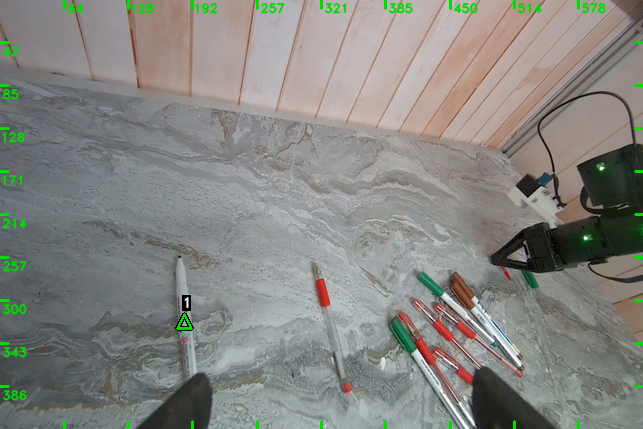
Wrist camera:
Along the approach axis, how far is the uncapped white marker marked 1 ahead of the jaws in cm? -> 12.8
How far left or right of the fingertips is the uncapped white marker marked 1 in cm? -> 13.7 left
